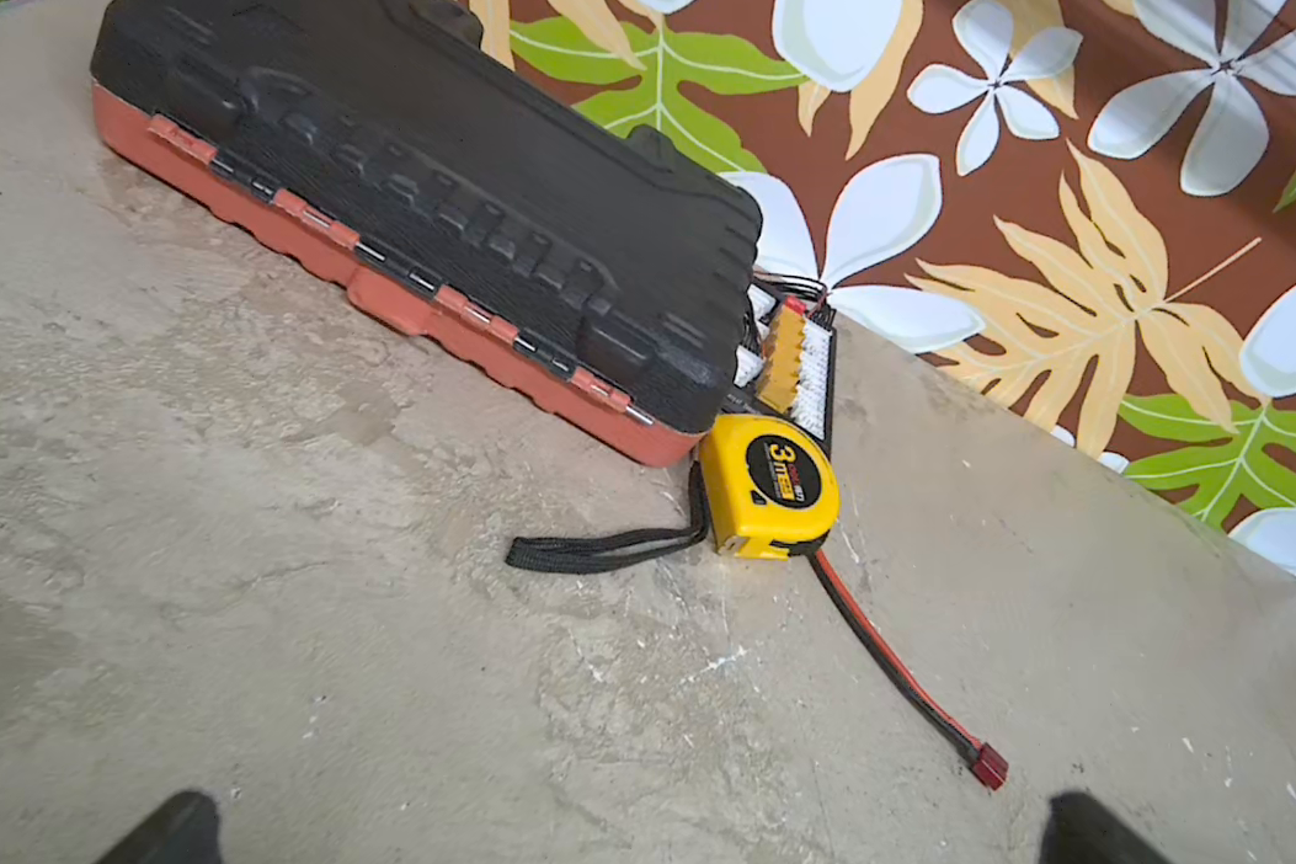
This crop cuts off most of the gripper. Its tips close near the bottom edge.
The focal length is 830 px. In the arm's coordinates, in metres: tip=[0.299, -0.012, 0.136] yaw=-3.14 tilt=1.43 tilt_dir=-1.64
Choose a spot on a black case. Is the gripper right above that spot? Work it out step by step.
Black case: pixel (310, 63)
Where the gripper would land: below the picture
Offset right in the picture ≈ -0.107 m
Offset up in the picture ≈ 0.289 m
Picture right, in the arm's axes = (cos(yaw), sin(yaw)) = (cos(-3.14), sin(-3.14)) = (-1.000, -0.002)
Picture up, in the arm's axes = (-sin(yaw), cos(yaw)) = (0.002, -1.000)
Move = offset right × picture right + offset up × picture up = -0.107 × (-1.000, -0.002) + 0.289 × (0.002, -1.000) = (0.108, -0.289) m
Goal = tip + move = (0.299, -0.012) + (0.108, -0.289) = (0.407, -0.301) m
Distance to move = √(0.108² + (-0.289)²) = 0.309 m
Lined up (within 0.02 m)? 0.309 ≥ 0.02, so no
